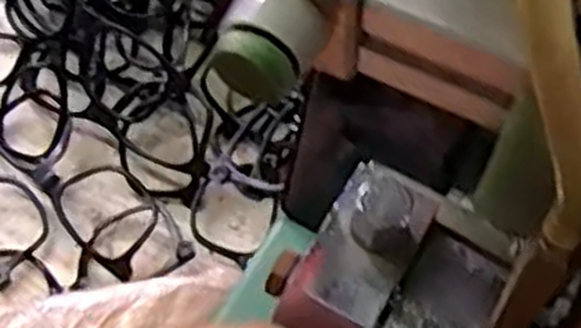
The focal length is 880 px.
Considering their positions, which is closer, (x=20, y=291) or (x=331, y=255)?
(x=331, y=255)

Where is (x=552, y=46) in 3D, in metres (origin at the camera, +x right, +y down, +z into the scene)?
(0.043, -0.019, 0.144)

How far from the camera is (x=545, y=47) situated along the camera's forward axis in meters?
0.144

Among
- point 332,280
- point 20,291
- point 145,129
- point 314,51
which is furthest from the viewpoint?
point 145,129

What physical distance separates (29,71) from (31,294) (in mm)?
141

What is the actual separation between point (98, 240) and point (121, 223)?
16 mm

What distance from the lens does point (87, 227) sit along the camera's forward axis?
0.510m

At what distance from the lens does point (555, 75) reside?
149 millimetres

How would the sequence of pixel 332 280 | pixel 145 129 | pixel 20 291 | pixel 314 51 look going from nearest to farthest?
1. pixel 314 51
2. pixel 332 280
3. pixel 20 291
4. pixel 145 129

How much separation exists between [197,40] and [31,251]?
0.540ft

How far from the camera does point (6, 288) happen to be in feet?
1.609

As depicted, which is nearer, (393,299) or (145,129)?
(393,299)

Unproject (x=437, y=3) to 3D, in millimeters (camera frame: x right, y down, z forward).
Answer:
(32, -35, 191)

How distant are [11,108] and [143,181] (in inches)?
3.79

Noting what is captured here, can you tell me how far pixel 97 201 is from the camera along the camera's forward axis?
517mm

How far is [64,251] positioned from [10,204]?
0.046 m

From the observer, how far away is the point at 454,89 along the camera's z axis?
205mm

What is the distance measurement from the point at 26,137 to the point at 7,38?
8.0 centimetres

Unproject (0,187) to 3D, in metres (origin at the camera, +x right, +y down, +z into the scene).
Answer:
(-0.173, 0.014, 0.522)

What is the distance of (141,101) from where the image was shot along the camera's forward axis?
51.7 cm

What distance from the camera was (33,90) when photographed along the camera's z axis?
21.43 inches

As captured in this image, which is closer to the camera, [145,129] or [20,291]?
[20,291]

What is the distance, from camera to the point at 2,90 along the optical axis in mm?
553
